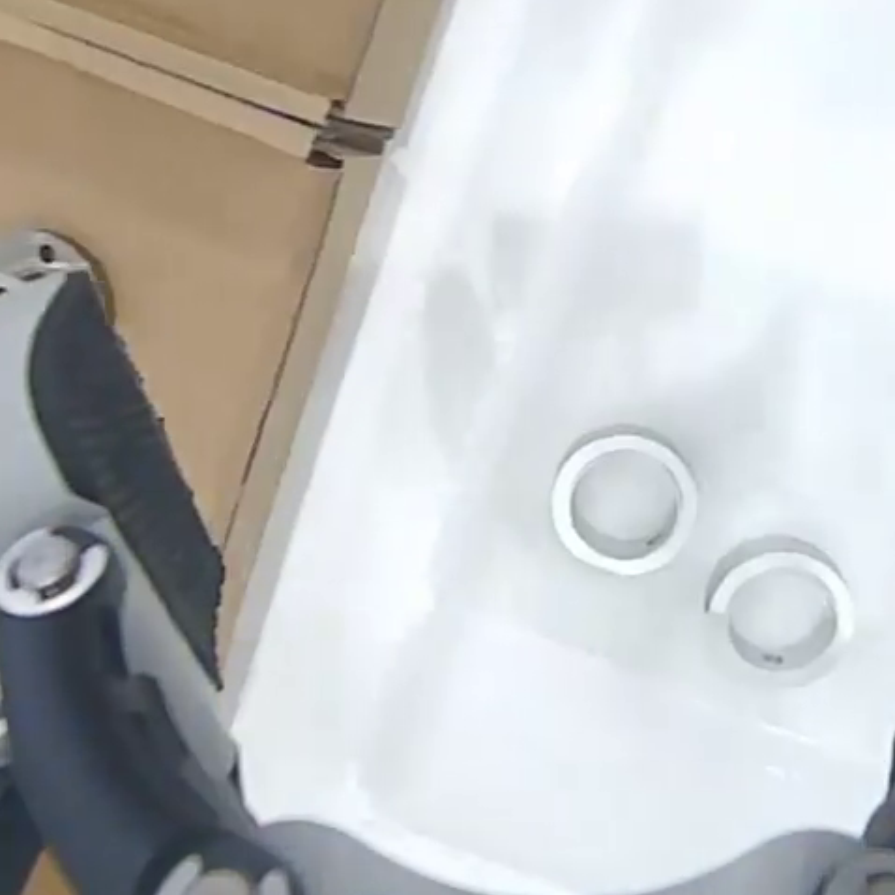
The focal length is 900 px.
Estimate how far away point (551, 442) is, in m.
0.311
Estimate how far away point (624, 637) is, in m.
0.319
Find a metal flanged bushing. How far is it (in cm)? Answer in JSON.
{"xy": [622, 493], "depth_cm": 31.0}
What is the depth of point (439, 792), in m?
0.333
